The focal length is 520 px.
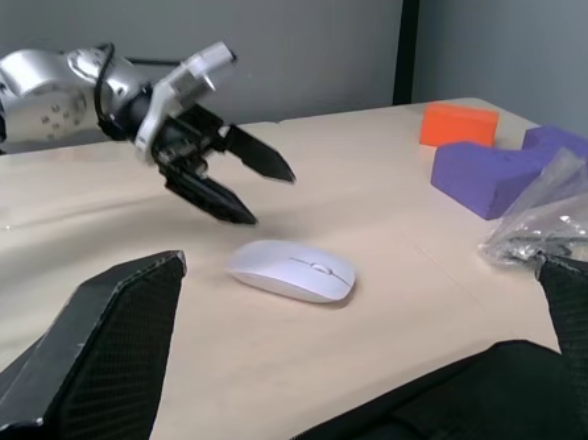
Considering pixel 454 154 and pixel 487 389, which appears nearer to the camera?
pixel 487 389

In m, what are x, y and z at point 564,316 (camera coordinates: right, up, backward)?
(0.049, -0.018, -0.091)

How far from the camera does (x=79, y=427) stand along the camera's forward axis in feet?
0.21

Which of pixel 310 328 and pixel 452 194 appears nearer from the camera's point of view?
pixel 310 328

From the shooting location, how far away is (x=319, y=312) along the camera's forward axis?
412mm

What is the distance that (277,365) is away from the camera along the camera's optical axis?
1.191 feet

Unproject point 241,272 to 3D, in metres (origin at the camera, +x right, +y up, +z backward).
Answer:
(-0.043, -0.043, -0.433)

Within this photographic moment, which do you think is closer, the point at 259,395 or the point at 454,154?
the point at 259,395

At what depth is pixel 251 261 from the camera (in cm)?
44.4

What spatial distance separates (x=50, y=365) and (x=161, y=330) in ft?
0.09

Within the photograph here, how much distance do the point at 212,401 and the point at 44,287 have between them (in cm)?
18.7

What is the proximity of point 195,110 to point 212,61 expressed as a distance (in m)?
0.05

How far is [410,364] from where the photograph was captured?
0.37 meters

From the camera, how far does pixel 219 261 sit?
464 mm

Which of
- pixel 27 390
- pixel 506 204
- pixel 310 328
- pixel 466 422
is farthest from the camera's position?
pixel 506 204

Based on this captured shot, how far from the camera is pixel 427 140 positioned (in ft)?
2.35

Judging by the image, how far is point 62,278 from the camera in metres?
0.44

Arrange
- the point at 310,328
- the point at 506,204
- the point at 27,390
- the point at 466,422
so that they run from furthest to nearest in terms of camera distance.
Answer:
the point at 506,204 > the point at 310,328 > the point at 466,422 > the point at 27,390

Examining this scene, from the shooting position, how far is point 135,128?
42.4cm

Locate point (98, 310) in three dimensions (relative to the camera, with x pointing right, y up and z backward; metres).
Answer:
(-0.027, -0.012, -0.073)

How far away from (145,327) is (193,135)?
13.88 inches

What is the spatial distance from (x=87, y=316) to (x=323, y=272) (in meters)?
0.37

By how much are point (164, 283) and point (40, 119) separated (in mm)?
366
